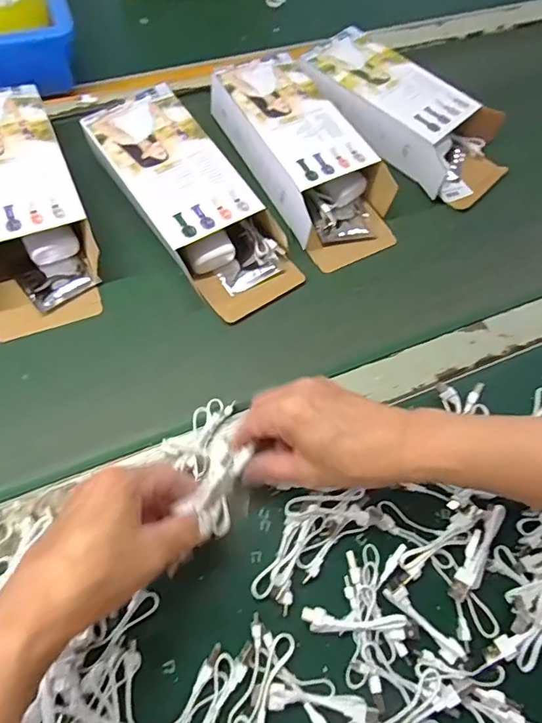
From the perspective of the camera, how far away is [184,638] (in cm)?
32.9

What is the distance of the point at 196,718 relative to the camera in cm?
30.4

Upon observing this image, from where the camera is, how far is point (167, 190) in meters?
0.441

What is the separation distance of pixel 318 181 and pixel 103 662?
1.418 ft

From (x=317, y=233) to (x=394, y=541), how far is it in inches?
11.87

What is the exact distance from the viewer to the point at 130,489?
0.881ft

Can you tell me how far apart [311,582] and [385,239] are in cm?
34.2

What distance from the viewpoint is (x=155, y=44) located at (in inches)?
24.46

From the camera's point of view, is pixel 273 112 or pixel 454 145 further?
pixel 454 145

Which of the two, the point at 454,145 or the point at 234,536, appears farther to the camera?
the point at 454,145

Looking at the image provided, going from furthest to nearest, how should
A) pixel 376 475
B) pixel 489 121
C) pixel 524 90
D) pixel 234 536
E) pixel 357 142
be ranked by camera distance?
pixel 524 90 > pixel 489 121 > pixel 357 142 > pixel 234 536 > pixel 376 475

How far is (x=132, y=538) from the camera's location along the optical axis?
253mm

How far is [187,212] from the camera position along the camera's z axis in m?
0.433

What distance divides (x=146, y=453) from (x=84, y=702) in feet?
0.530

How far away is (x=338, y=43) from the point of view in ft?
1.833

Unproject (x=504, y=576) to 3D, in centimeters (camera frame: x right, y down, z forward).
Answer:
(17.7, 16.3, 36.1)

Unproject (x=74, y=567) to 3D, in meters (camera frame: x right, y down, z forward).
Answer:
(-0.094, 0.098, 0.227)

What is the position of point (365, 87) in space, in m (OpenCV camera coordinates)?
(0.104, -0.303, 0.526)

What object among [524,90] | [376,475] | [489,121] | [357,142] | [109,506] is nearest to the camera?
[109,506]

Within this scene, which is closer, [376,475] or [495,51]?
[376,475]

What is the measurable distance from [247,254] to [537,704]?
0.431m

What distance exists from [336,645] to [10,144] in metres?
0.512

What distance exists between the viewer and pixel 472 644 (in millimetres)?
335
